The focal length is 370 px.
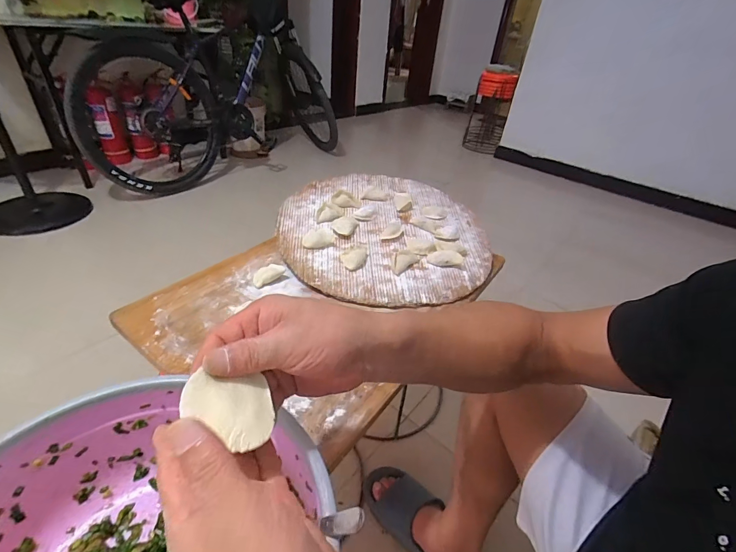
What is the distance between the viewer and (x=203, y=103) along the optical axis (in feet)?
6.385

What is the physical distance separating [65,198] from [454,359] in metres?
2.026

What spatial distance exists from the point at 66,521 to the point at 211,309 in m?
0.283

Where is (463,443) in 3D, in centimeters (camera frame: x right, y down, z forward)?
(15.4, 26.9, 58.8)

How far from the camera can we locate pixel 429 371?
33.1 cm

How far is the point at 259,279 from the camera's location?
1.969ft

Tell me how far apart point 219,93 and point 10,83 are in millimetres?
983

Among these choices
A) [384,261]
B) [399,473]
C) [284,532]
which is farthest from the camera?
[399,473]

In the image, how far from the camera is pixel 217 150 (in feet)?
7.216

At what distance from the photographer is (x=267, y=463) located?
0.254 metres

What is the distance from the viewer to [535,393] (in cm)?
47.9

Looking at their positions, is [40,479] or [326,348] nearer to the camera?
[326,348]

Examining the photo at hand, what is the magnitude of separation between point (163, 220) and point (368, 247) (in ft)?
4.940

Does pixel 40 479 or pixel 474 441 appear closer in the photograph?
pixel 40 479

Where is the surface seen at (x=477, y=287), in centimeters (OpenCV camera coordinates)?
(19.4, 2.0, 65.1)

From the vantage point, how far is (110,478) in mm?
359

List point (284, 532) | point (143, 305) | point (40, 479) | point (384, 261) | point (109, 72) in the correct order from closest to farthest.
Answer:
point (284, 532)
point (40, 479)
point (143, 305)
point (384, 261)
point (109, 72)

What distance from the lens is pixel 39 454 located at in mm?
313

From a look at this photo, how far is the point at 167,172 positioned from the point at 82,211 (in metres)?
0.528

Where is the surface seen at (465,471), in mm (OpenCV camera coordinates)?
(156, 315, 590)

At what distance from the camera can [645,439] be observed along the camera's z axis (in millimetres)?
574

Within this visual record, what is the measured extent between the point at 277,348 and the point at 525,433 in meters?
0.385

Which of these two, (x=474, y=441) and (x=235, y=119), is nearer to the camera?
(x=474, y=441)
